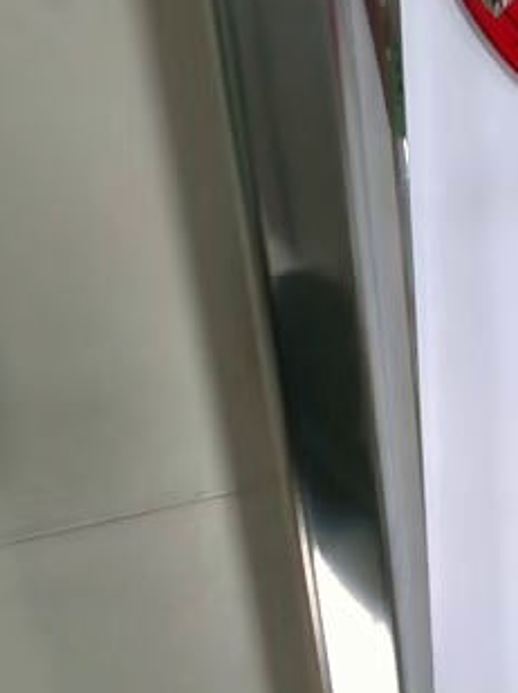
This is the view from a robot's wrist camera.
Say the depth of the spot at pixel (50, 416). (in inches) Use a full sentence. Relative to the camera, the spot at pixel (50, 416) sits at a depth of 5.0 in.
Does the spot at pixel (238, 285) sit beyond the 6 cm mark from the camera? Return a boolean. True
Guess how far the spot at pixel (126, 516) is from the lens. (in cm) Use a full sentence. The distance between the lens and the spot at pixel (126, 516) is 13.6 cm.
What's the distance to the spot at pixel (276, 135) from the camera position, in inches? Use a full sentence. Along the camera's viewing axis, the spot at pixel (276, 135) is 4.3 in out.
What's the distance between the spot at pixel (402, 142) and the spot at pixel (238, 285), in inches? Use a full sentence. The segment joining the spot at pixel (402, 142) and the spot at pixel (238, 285) has a length of 1.2 in.
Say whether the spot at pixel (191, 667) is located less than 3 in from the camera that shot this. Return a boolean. False
